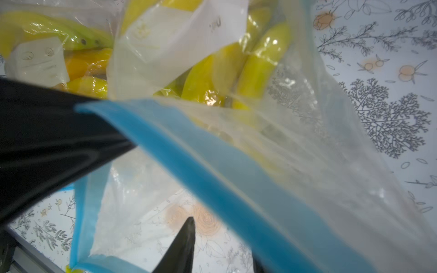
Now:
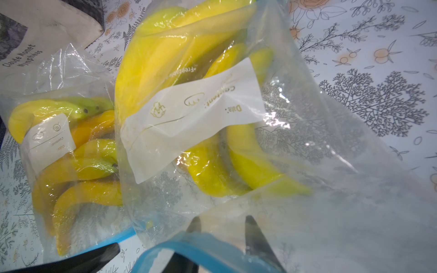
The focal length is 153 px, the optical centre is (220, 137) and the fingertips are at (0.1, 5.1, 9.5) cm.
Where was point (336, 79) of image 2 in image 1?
[353, 85]
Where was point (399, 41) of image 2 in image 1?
[429, 63]
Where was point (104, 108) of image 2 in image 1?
[104, 44]
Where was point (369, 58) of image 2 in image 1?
[394, 72]
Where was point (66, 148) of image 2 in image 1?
[59, 78]
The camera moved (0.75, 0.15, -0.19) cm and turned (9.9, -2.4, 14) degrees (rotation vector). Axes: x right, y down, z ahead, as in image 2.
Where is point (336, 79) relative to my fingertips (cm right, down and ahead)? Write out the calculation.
In image 1: (353, 85)
Lens distortion: small
With the camera's turn undone = (353, 85) rotated by (-9.9, 2.4, -14) degrees = (343, 82)
Disparity in x = 343 − 336 = 7 px, too small to triangulate
Depth by eye ≈ 16.3 cm
Right of the camera ≈ 12.3 cm
Down from the camera ≈ -5.7 cm
Offset = (right, down, depth) − fingertips = (12.3, -5.7, 16.3) − (0.1, 5.1, 9.5) = (12.2, -10.8, 6.8) cm
Would the fingertips close on that exact spot? no
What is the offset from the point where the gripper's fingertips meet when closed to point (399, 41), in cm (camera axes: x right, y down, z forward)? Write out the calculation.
In image 1: (429, 63)
Lens distortion: small
With the camera's turn undone = (429, 63) rotated by (-9.9, 2.4, -14) degrees = (407, 44)
Disparity in x = 407 − 399 = 8 px, too small to triangulate
Depth by eye ≈ 14.9 cm
Right of the camera ≈ 17.4 cm
Down from the camera ≈ -8.7 cm
Offset = (right, down, depth) − fingertips = (17.4, -8.7, 14.9) − (0.1, 5.1, 9.5) = (17.3, -13.8, 5.4) cm
Would the fingertips close on that exact spot? no
